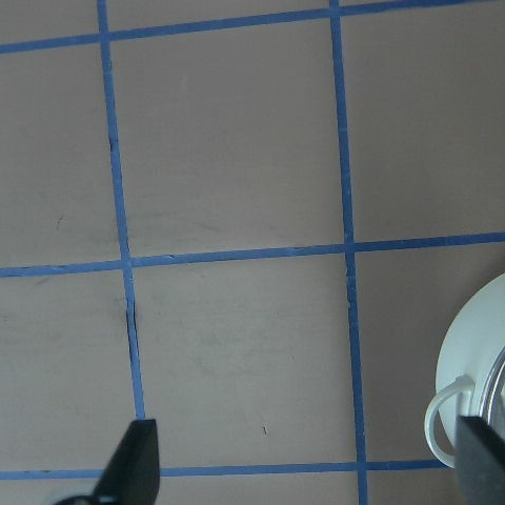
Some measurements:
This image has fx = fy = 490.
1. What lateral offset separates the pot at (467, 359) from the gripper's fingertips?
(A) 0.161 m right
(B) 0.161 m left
A
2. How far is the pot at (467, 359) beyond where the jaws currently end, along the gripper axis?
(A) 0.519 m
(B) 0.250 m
B
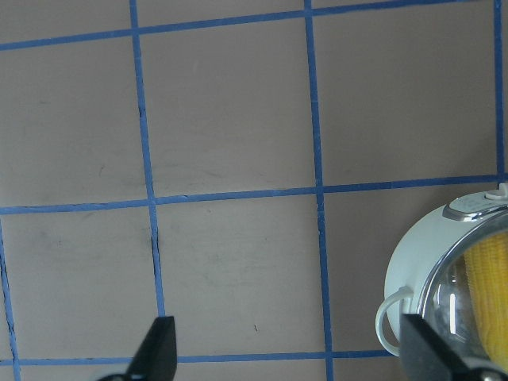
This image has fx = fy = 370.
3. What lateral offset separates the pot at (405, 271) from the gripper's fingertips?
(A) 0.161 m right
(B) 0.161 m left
A
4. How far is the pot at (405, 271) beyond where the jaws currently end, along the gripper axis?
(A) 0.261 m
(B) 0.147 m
A
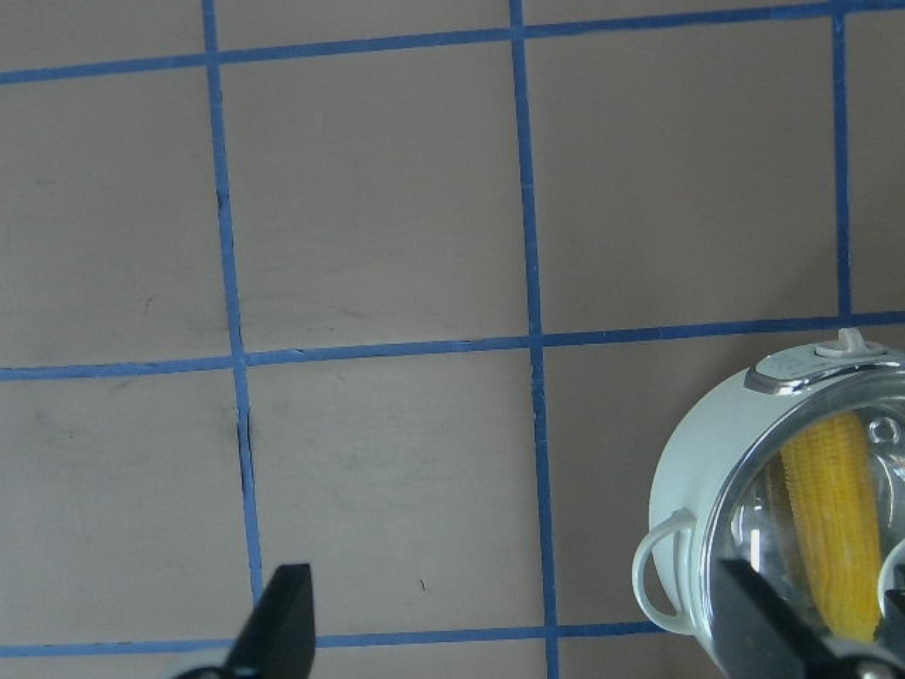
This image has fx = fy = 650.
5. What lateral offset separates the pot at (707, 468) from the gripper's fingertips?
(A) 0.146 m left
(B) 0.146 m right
B
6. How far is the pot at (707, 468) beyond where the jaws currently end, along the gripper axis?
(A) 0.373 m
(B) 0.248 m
B
